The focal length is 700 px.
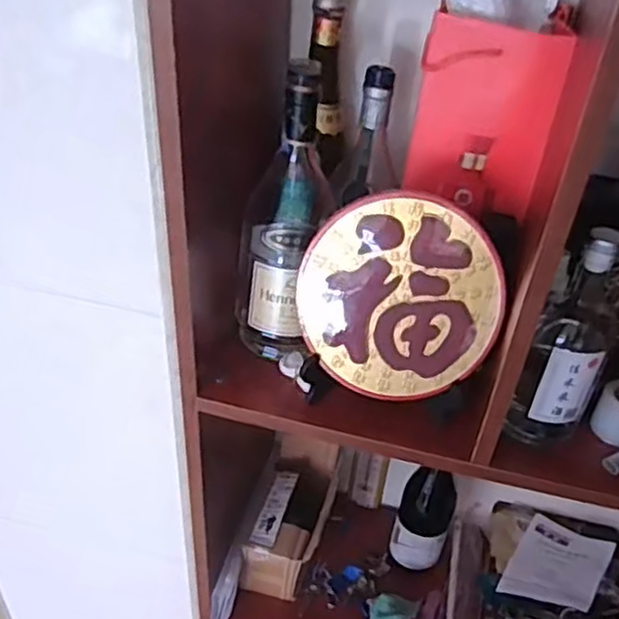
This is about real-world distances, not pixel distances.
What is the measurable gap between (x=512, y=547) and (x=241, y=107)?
72.2 centimetres

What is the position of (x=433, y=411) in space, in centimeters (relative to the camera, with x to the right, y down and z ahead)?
(12.1, 10.3, 66.9)

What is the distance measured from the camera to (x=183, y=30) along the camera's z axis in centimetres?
54.7

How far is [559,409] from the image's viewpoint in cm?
64.6

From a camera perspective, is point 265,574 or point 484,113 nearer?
point 484,113

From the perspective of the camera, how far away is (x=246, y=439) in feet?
3.222

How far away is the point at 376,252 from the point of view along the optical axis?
633mm

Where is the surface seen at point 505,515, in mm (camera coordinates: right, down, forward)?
(309, 326, 1047)

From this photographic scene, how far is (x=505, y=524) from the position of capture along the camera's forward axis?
1038 mm

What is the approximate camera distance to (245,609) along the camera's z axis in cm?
95.3

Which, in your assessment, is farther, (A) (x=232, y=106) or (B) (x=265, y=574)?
(B) (x=265, y=574)

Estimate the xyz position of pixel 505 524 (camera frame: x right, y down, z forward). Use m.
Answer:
(0.308, 0.337, 1.038)

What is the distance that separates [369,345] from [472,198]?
0.602 feet

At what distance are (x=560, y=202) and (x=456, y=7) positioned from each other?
25.2cm

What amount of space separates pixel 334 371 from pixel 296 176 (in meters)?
0.209

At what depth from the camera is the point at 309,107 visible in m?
0.657

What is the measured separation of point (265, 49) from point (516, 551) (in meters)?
0.726

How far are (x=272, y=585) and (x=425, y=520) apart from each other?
0.783 ft

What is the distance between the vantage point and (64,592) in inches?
60.25

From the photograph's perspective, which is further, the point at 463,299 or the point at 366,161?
the point at 366,161

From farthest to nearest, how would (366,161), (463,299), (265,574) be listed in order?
1. (265,574)
2. (366,161)
3. (463,299)

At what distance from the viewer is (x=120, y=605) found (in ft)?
5.079

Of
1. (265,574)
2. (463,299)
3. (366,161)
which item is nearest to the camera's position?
(463,299)
